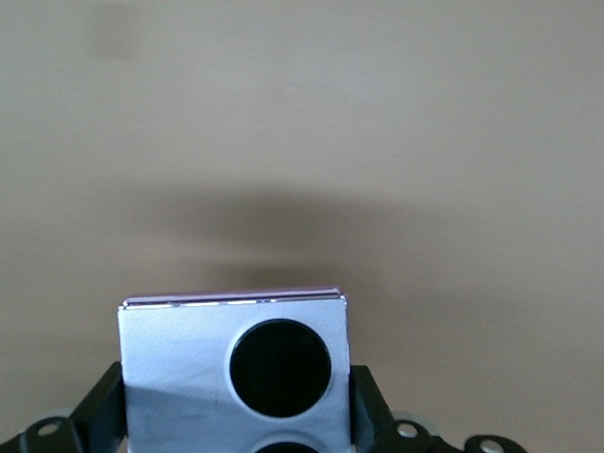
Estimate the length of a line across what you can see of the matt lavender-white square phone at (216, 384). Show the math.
Real span: about 7.0 cm
Endpoints: (126, 389), (349, 378)
Span in pixels = sqrt((349 - 126)^2 + (389 - 378)^2) = 223 px
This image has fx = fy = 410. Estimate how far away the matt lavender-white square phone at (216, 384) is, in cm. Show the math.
Depth = focal length * real span / span in pixels = 410 * 7.0 / 223 = 12.9 cm
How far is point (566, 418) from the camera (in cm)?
26.4
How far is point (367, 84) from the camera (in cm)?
23.5
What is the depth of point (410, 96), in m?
0.235
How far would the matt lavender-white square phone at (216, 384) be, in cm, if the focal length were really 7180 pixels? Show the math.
Depth = focal length * real span / span in pixels = 7180 * 7.0 / 223 = 225.4 cm
